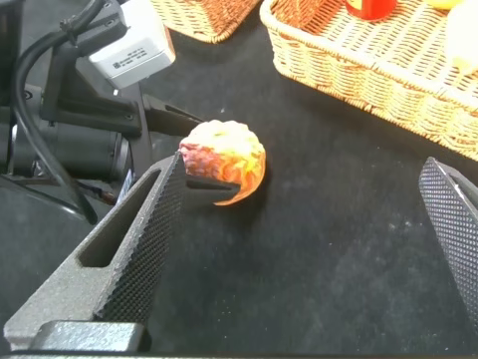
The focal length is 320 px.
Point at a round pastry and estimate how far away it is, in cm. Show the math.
Location: (222, 150)
Edge pixels: (196, 126), (254, 190)
Span in pixels = √((254 - 196)² + (190 - 126)²) = 86 px
Real span ≈ 7.4 cm
Distance from the camera = focal length · real span / span in pixels = 320 · 7.4 / 86 = 27.5 cm
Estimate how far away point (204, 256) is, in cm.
29.1
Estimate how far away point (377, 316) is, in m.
0.245
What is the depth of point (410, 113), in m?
0.283
